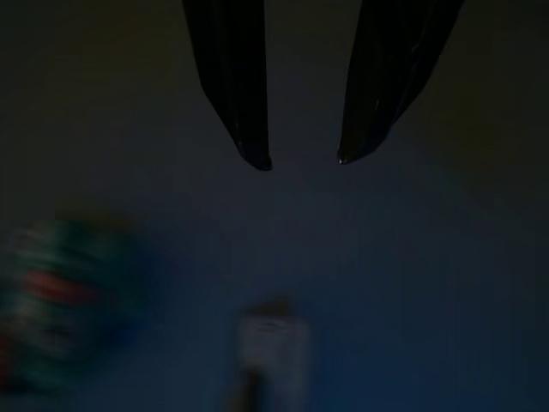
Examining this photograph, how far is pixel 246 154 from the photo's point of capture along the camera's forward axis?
8.9 cm

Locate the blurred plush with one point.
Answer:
[63,299]

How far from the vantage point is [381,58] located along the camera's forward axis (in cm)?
6.9
